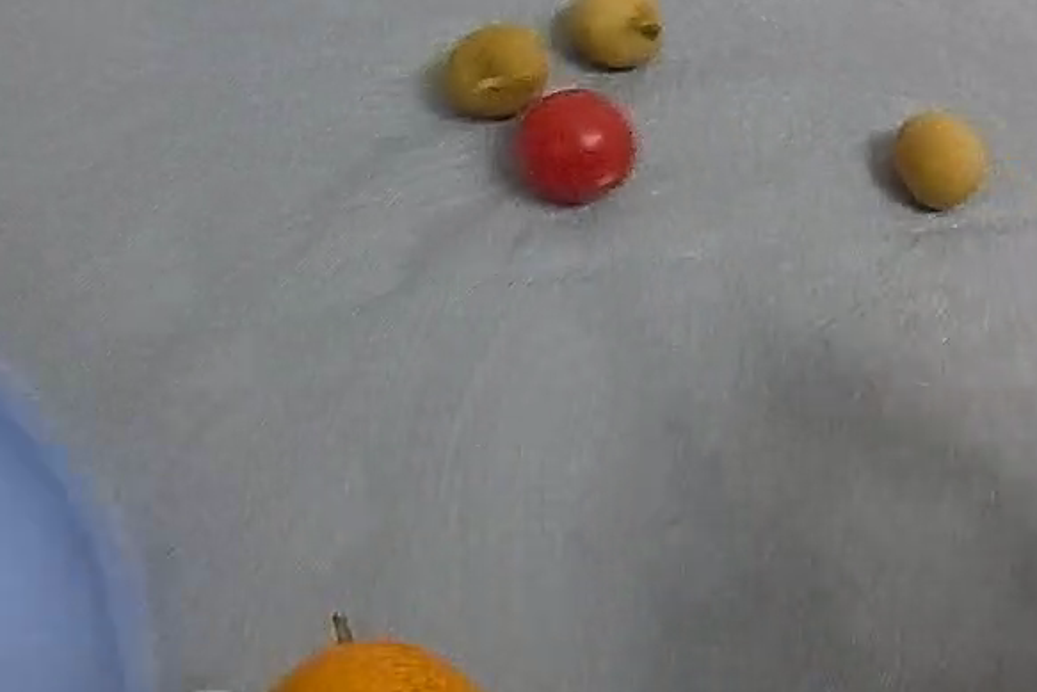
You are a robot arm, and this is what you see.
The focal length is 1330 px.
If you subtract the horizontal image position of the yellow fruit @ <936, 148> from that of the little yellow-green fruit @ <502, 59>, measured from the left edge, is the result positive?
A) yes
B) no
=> B)
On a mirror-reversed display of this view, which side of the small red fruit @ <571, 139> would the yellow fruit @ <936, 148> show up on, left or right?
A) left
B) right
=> A)
